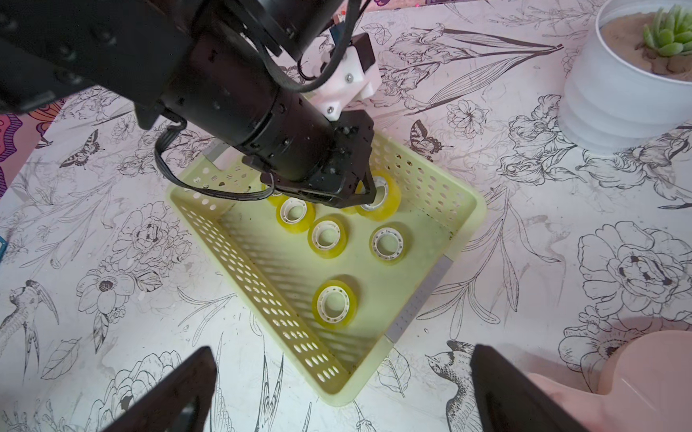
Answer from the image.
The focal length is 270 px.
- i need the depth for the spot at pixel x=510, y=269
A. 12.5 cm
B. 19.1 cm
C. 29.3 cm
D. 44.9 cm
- C.
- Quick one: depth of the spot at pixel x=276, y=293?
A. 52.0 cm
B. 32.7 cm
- B.
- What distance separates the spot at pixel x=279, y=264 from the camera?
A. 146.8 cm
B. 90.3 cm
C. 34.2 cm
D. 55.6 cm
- C.
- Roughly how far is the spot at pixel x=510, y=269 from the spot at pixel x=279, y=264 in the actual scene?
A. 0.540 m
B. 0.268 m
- B.
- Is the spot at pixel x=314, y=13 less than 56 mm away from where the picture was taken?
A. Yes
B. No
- B.
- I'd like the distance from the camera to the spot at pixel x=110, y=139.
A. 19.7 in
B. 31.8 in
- A.
